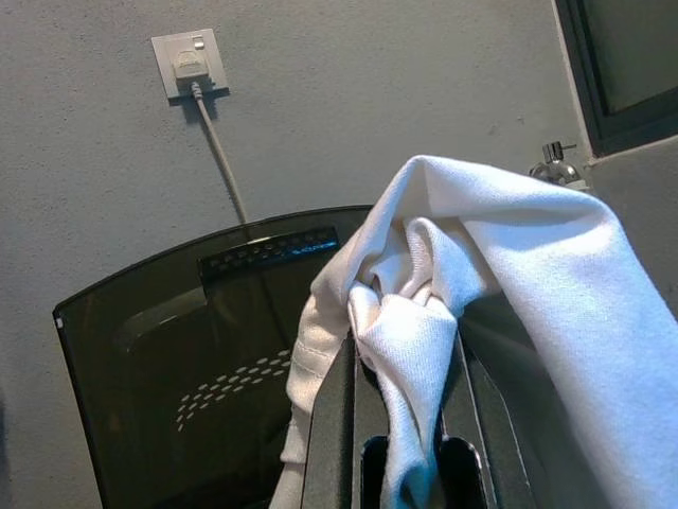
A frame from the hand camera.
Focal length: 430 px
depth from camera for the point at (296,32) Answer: 25.2 inches
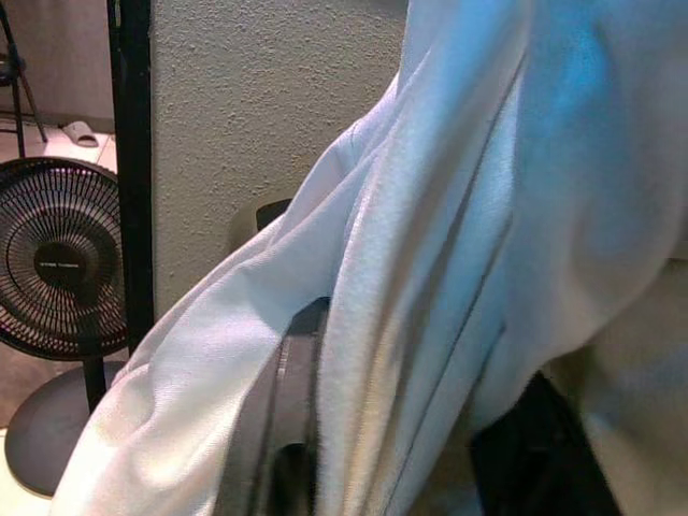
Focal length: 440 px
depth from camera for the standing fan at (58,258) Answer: 25.3 inches
